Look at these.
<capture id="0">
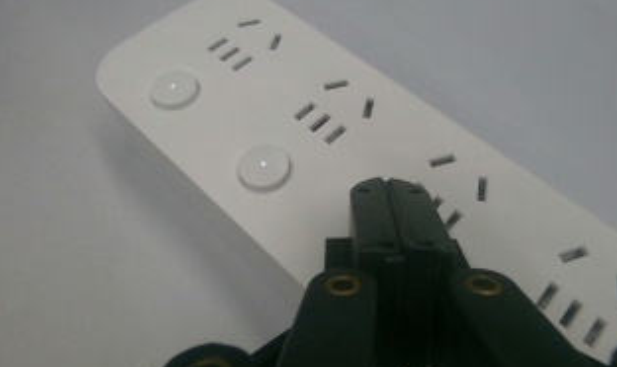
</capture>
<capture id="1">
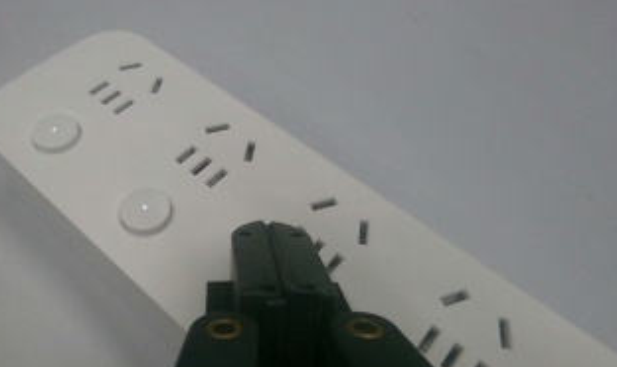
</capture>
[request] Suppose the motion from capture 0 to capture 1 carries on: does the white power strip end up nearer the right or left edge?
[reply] left
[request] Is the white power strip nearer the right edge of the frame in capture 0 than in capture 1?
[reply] yes
